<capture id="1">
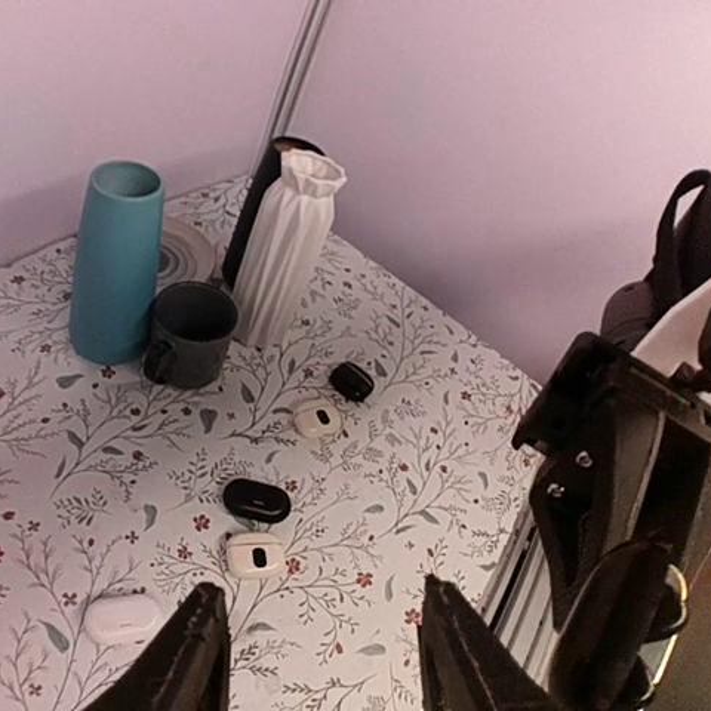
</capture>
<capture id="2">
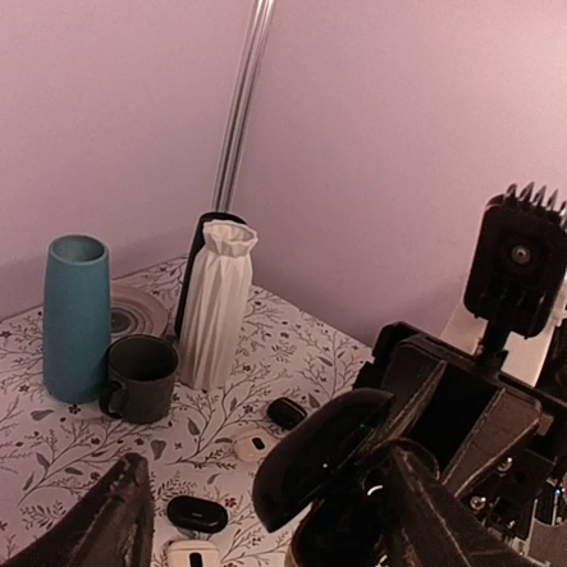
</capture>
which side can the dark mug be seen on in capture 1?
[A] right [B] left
B
